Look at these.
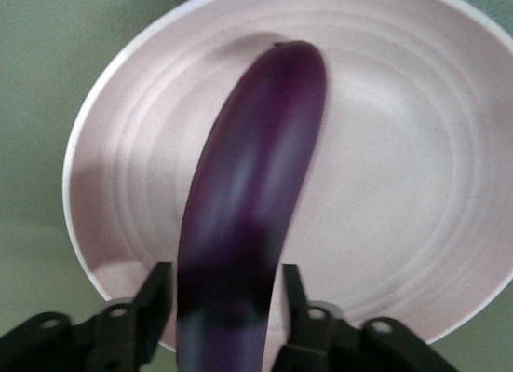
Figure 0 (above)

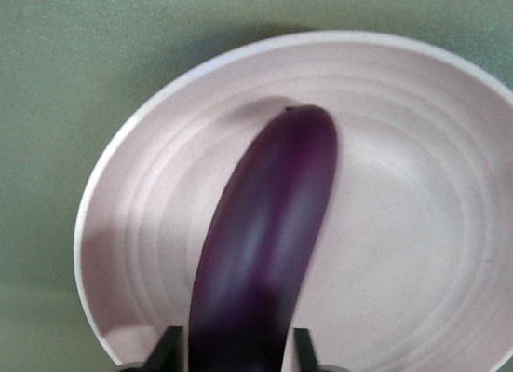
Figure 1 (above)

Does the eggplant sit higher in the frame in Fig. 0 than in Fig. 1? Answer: yes
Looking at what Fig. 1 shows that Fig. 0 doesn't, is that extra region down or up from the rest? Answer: up
